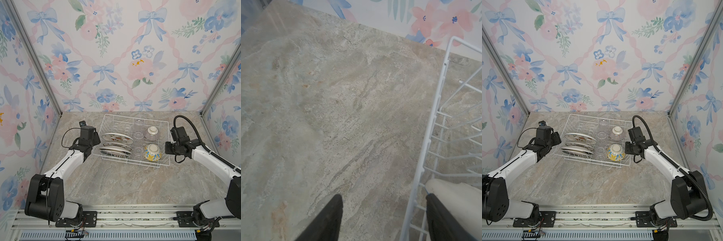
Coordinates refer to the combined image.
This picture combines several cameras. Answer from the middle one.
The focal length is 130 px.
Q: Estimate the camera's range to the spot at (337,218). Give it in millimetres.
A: 84 millimetres
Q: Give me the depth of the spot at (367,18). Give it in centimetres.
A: 34.6 centimetres
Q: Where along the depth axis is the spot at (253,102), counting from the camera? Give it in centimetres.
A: 26.0 centimetres
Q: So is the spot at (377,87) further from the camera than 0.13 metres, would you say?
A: yes
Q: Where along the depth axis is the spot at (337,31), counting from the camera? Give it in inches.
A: 13.0 inches
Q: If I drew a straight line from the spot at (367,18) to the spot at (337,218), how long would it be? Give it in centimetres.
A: 39.5 centimetres
